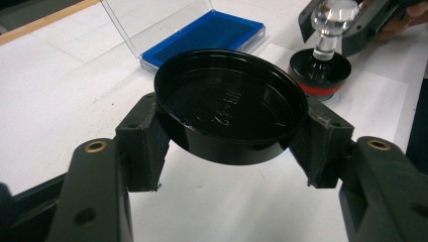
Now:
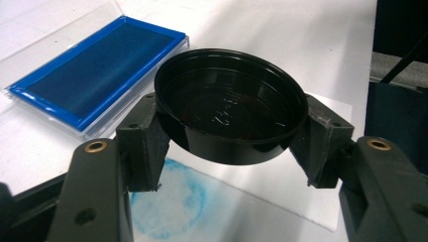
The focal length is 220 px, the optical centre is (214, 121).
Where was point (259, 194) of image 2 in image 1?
hidden
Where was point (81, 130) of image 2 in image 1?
hidden
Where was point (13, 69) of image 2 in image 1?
[134, 46]
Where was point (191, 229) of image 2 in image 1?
hidden
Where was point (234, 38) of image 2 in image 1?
hidden
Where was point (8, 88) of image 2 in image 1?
[141, 54]
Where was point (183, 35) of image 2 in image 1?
[261, 25]
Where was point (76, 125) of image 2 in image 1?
hidden
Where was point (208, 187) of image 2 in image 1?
hidden
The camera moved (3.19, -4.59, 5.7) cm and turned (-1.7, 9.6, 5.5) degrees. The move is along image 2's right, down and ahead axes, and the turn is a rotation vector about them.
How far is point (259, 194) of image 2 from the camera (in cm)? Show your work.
In image 1: hidden, so can't triangulate
Depth by eye ~ 13.6 cm
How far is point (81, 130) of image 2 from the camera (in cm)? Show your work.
In image 1: hidden, so can't triangulate
Depth by eye ~ 15.0 cm
